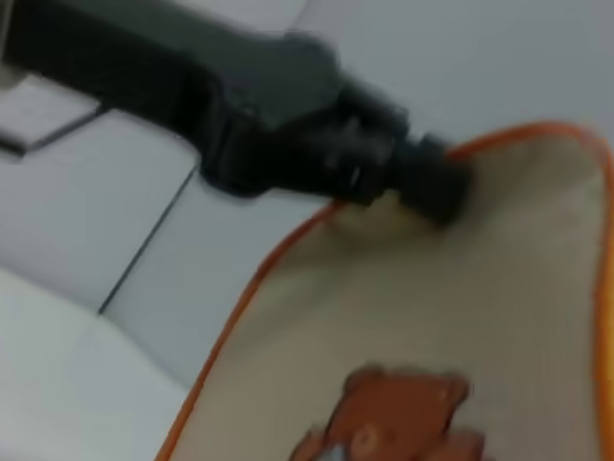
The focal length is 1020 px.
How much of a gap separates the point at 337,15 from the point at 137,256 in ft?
0.91

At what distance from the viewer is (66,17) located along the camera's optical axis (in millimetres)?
297

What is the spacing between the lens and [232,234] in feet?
2.88

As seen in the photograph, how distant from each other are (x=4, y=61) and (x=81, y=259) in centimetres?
59.6

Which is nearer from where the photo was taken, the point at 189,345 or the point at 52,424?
the point at 52,424

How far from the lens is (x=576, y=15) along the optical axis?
2.470ft

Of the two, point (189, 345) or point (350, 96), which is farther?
point (189, 345)

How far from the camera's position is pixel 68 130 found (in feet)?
2.71

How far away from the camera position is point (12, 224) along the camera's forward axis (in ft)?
2.76

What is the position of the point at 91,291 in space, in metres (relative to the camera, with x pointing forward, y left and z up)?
(0.908, 0.188, -0.054)

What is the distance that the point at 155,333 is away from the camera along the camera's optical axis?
88.6 centimetres

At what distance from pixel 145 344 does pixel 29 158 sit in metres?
0.18

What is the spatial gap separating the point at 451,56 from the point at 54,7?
1.806 ft

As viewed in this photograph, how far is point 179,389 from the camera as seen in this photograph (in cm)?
82.5

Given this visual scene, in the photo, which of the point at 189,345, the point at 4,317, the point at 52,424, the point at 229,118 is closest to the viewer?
the point at 229,118

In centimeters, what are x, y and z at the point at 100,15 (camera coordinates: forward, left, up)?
(29.7, 5.9, 6.1)

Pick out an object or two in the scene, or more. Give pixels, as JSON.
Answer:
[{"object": "bag", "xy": [416, 413]}]

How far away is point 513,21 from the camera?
0.79m
